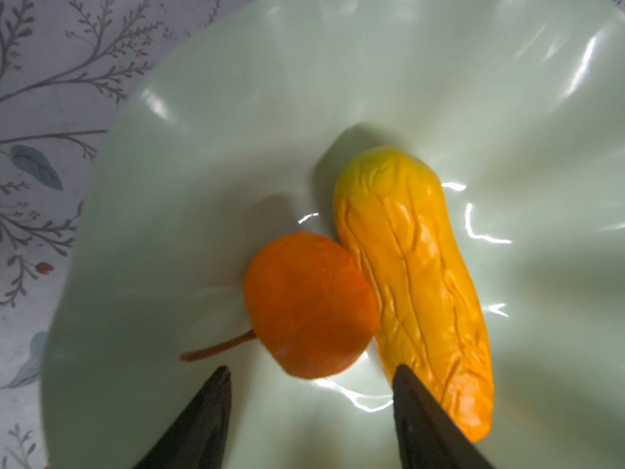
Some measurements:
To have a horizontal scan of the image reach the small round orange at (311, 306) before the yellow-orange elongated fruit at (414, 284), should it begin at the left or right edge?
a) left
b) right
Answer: a)
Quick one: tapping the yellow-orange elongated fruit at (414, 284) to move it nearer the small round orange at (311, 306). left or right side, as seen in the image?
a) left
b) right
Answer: b)
